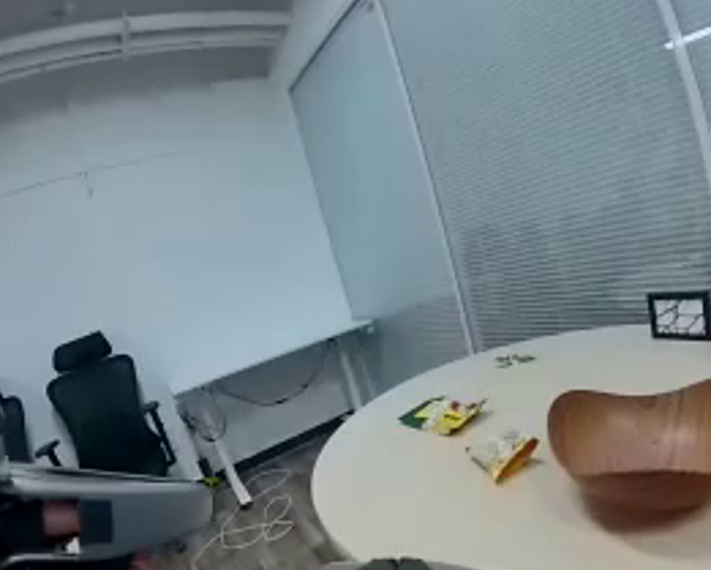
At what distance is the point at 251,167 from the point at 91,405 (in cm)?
173.8

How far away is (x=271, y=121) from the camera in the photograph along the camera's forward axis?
2814 millimetres

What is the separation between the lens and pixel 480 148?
5.010 feet

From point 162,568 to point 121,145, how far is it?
2410mm

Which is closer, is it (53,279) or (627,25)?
(627,25)

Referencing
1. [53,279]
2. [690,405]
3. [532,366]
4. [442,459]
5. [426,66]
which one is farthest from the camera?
[53,279]

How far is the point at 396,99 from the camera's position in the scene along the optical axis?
6.159ft

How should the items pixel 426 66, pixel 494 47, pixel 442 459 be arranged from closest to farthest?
pixel 442 459 < pixel 494 47 < pixel 426 66

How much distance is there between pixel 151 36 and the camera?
2180 millimetres

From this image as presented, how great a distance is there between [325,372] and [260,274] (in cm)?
76.8

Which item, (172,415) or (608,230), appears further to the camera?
(172,415)

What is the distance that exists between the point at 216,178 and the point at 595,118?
2.216 m

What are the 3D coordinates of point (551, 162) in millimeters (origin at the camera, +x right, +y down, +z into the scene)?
(635, -426, 1274)

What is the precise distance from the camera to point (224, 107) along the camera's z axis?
8.944 feet

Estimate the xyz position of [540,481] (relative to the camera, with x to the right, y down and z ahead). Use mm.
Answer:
(231, 243, 442)

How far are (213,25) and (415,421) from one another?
2.555 meters

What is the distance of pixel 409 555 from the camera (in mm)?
383

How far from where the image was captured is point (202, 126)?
265.8 centimetres

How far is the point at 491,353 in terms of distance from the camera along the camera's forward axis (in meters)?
1.140

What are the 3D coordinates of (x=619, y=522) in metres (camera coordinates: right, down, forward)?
(0.266, 0.234, 0.319)

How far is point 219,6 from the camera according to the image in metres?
2.439

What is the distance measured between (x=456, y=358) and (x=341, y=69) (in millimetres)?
1654

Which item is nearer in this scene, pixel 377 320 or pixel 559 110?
pixel 559 110
